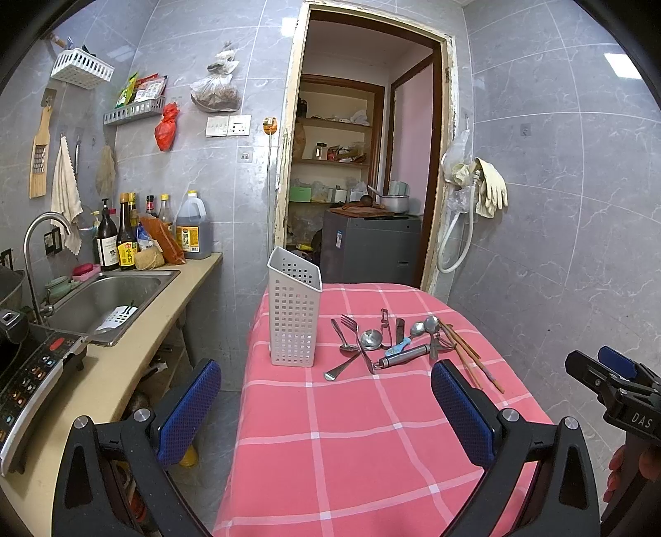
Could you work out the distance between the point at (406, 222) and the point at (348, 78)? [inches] Best guess: 60.1 in.
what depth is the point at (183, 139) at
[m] Around 0.742 m.
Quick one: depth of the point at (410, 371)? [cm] It's 38.8 cm away.
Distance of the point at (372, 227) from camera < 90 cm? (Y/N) N.
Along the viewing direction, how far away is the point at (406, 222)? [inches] About 56.7 in.
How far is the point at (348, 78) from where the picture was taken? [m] Estimated at 1.691 m.
